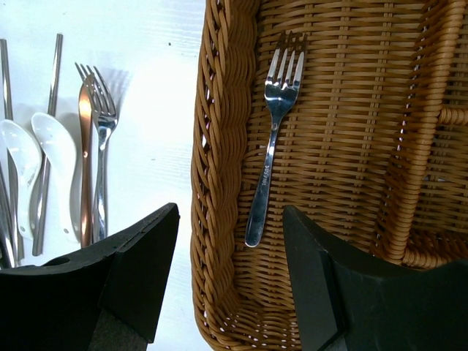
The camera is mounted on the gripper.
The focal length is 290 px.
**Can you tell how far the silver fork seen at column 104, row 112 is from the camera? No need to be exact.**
about 26 centimeters

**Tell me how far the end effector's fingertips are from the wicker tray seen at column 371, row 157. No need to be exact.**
about 12 centimeters

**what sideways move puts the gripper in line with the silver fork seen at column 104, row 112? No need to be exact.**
left: 12 centimeters

